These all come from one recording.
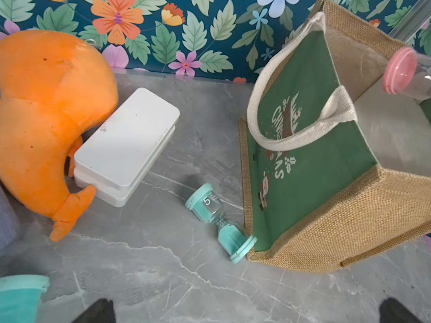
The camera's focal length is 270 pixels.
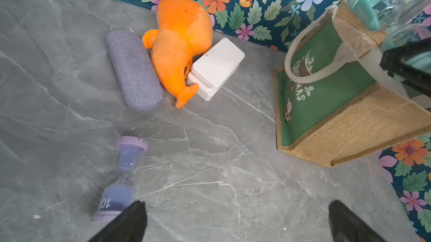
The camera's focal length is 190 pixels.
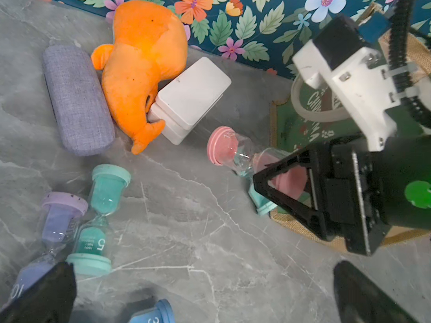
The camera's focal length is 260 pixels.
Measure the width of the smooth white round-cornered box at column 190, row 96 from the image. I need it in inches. 2.7
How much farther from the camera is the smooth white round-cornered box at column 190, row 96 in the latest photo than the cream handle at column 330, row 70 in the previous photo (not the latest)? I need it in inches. 2.5
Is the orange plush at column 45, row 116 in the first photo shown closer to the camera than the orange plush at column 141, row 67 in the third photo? yes
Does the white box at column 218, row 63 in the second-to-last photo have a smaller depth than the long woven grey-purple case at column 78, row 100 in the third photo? no
